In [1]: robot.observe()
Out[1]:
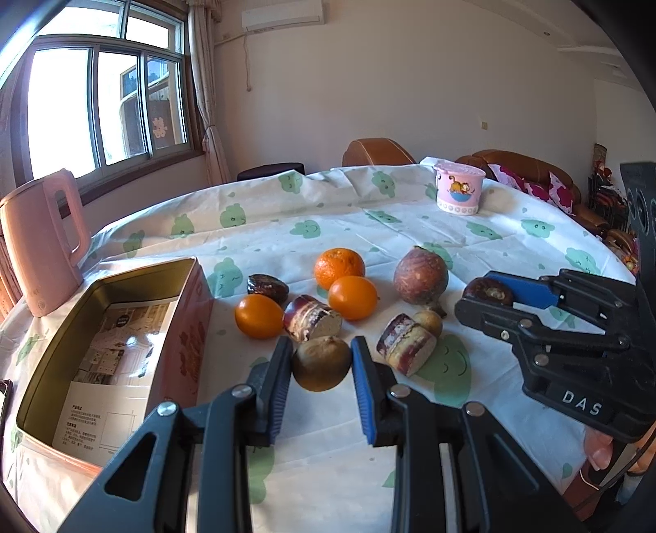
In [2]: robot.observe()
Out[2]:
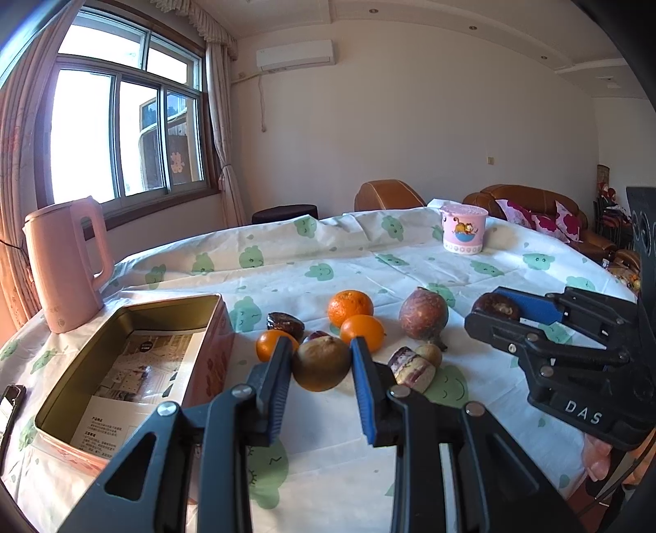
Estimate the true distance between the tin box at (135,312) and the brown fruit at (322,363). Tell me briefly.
The distance is about 264 millimeters.
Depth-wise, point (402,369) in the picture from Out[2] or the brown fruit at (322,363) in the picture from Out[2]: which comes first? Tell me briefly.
The brown fruit at (322,363) in the picture from Out[2] sits closer.
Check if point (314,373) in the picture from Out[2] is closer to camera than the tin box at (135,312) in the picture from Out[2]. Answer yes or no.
yes
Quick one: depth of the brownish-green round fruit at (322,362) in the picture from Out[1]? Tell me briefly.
104 millimeters.
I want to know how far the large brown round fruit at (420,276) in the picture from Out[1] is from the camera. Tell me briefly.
It's roughly 184 millimeters from the lens.
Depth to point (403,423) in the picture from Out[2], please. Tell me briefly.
Depth: 65 millimeters.
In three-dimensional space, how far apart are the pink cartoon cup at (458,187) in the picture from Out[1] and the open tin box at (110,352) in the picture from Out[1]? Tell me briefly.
It comes to 541 millimeters.
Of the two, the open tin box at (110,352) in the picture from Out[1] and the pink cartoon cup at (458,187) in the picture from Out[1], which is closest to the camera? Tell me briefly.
It looks like the open tin box is nearer.
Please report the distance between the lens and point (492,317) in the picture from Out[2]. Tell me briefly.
Roughly 119 millimeters.
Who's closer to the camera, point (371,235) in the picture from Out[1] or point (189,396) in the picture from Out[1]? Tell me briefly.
Point (189,396) in the picture from Out[1].
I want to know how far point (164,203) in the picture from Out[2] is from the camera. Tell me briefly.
Estimated at 1420 millimeters.
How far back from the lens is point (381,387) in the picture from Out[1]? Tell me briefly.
Approximately 81 millimeters.
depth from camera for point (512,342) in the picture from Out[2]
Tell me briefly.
Point (512,342) in the picture from Out[2] sits about 102 millimeters away.
